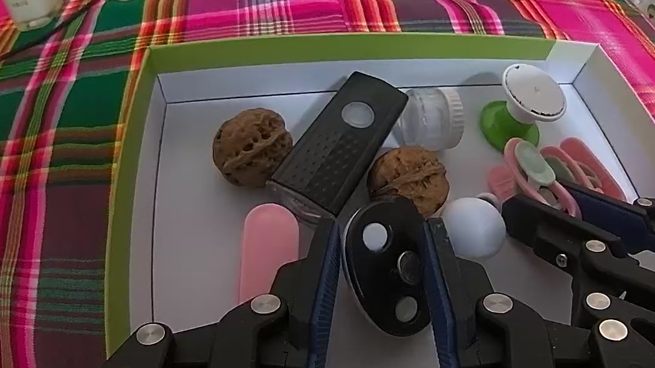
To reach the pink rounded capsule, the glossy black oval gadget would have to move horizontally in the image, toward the left.
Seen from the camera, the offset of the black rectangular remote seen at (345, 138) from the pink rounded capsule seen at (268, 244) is 21 millimeters to the right, 31 millimeters up and 32 millimeters forward.
